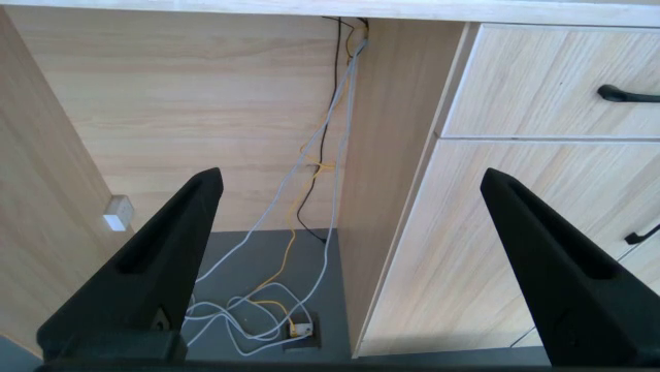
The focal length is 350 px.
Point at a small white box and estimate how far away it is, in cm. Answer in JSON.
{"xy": [118, 215], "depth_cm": 102.9}
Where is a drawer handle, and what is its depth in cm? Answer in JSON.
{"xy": [613, 94], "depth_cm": 35.8}
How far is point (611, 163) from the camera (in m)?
0.446
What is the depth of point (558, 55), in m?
0.329
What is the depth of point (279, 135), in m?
0.976
